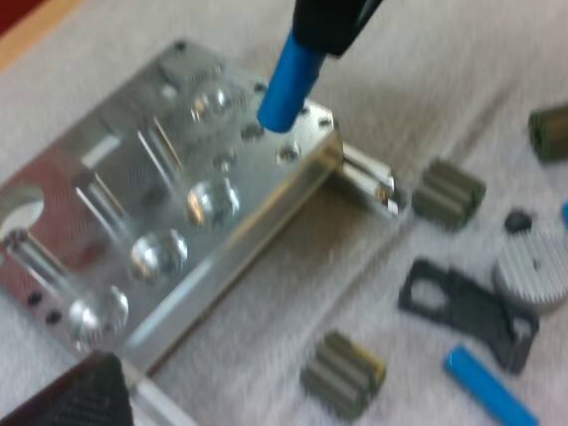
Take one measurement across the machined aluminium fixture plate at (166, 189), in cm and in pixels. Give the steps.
Physical size ≈ 22.7 cm
Opposite edges: (35, 320), (263, 83)
Size in the image = √((263 - 35)² + (320 - 83)²) = 329 px
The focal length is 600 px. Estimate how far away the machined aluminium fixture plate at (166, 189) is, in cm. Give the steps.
Depth = focal length × physical size / size in the image = 600 × 22.7 / 329 = 41.4 cm
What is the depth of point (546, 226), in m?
0.430
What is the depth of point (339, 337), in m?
0.375
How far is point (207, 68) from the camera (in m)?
0.484
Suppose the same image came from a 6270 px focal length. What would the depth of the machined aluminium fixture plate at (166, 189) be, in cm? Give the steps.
Depth = focal length × physical size / size in the image = 6270 × 22.7 / 329 = 432.6 cm
